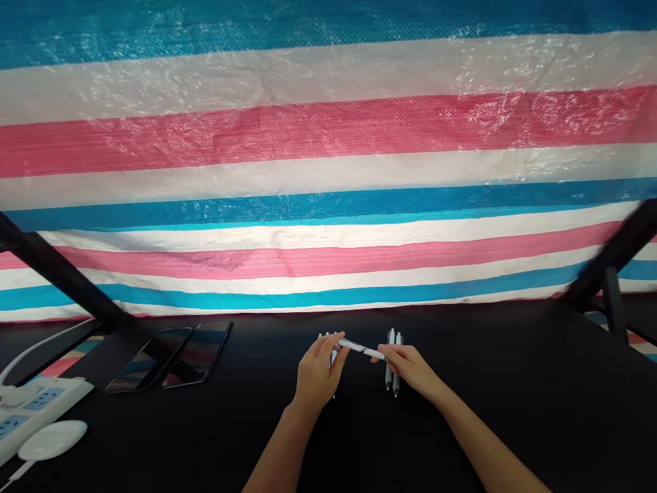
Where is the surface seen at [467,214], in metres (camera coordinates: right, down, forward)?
(0.218, -0.067, 0.317)

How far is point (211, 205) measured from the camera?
13.53 inches

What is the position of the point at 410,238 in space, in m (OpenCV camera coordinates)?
(0.140, -0.017, 0.349)

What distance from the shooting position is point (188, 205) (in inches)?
13.74

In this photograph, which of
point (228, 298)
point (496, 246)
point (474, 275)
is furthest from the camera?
point (228, 298)

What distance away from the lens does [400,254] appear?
14.74 inches

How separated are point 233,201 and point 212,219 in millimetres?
55

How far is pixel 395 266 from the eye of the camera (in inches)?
15.44

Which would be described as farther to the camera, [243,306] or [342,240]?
[243,306]

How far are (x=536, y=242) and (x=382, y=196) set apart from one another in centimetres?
33.8

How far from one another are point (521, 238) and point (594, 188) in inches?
5.17

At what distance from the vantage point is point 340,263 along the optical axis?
0.389 meters

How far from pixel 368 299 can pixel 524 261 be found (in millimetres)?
342

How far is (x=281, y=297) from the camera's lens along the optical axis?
0.474 meters

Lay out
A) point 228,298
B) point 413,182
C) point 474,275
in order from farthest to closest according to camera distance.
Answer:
1. point 228,298
2. point 474,275
3. point 413,182

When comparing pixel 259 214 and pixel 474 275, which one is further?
pixel 474 275

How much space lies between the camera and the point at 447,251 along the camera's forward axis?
37.3 centimetres

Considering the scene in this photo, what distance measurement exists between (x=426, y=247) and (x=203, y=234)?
39.5 centimetres

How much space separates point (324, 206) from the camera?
31.8cm

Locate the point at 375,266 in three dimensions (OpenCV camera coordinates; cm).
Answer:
(8.9, 4.9, 39.3)

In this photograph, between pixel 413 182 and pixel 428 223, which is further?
pixel 428 223

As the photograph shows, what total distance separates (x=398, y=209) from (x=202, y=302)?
1.599ft

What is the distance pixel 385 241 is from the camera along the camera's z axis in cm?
35.7
